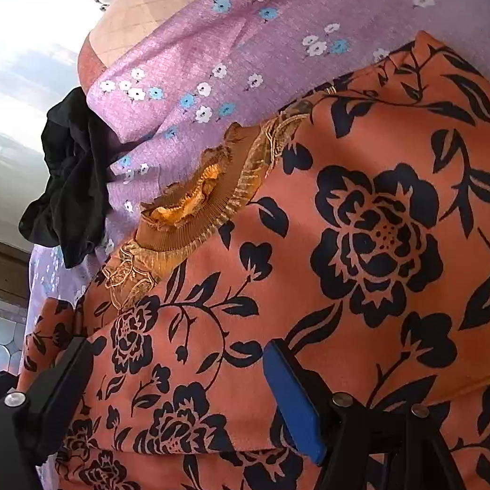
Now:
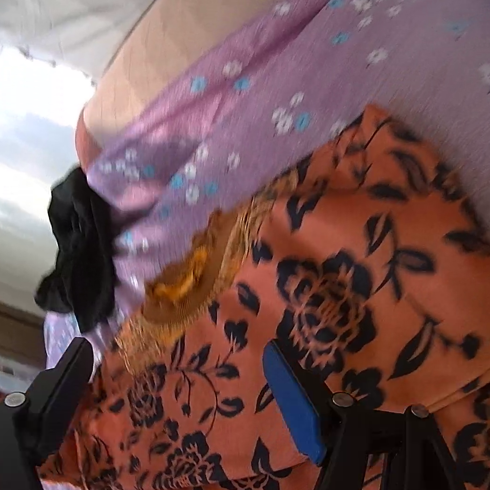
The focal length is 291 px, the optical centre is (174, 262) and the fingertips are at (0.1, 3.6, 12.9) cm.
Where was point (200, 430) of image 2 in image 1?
[199, 381]
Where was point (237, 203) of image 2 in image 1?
[258, 120]
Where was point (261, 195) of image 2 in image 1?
[292, 107]
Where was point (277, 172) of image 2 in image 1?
[309, 89]
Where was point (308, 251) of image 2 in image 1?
[358, 160]
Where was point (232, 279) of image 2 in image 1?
[252, 195]
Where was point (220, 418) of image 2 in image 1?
[227, 367]
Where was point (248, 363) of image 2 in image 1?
[271, 296]
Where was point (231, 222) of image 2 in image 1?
[252, 135]
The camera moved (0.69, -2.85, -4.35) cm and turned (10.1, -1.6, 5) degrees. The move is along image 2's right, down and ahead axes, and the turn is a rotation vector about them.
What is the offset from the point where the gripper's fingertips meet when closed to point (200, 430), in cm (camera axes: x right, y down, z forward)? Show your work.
Same point in image 1: (199, 381)
Lens distortion: too large to triangulate
Estimated depth: about 18.5 cm
Right of the camera: about 1.9 cm
Down from the camera: about 12.1 cm
From the fingertips = (right, down, depth) - fingertips = (1.9, 12.1, 18.5) - (0.1, 3.6, 12.9) = (1.8, 8.5, 5.6) cm
Between the fingers? no
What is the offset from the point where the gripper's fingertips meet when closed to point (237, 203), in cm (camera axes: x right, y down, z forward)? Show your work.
Same point in image 1: (258, 120)
Lens distortion: too large to triangulate
Estimated depth: about 28.8 cm
Right of the camera: about 6.4 cm
Down from the camera: about -6.1 cm
From the fingertips = (right, down, depth) - fingertips = (6.4, -6.1, 28.8) - (0.1, 3.6, 12.9) = (6.3, -9.7, 15.9) cm
Between the fingers? no
